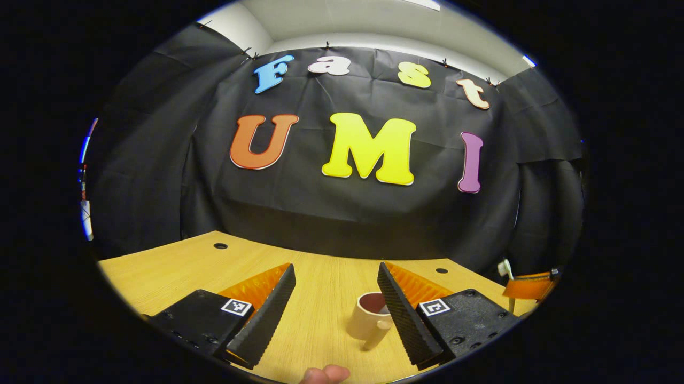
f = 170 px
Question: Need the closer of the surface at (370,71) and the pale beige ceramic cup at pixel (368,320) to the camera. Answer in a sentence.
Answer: Of the surface at (370,71) and the pale beige ceramic cup at pixel (368,320), the camera is closer to the pale beige ceramic cup at pixel (368,320).

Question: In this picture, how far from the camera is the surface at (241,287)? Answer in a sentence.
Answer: Looking through the camera, the surface at (241,287) is about 8.5 cm away.

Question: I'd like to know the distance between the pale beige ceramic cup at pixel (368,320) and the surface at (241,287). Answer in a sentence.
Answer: distance from the pale beige ceramic cup at pixel (368,320) to the surface at (241,287) is roughly 19.5 cm

